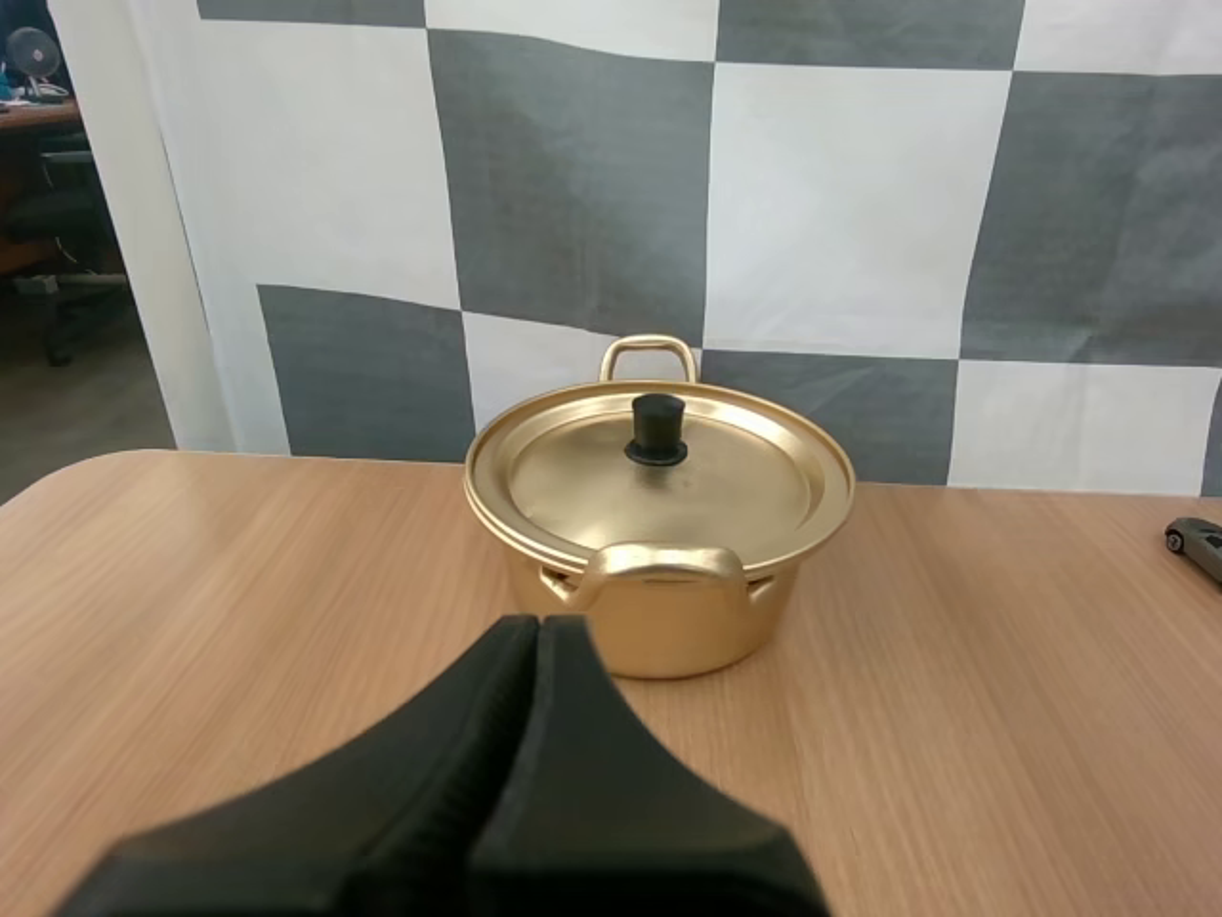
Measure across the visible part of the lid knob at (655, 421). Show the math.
Real size ~ 3.1 cm
Endpoints: (655, 394), (655, 465)
Size in pixels = 465 - 394 = 71 px
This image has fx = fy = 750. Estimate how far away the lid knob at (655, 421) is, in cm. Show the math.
Depth = focal length * real size / size in pixels = 750 * 3.1 / 71 = 32.7 cm
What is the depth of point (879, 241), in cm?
42.6
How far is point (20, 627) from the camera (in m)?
0.329
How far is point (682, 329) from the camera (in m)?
0.438
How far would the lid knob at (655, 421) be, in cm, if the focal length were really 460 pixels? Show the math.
Depth = focal length * real size / size in pixels = 460 * 3.1 / 71 = 20.1 cm
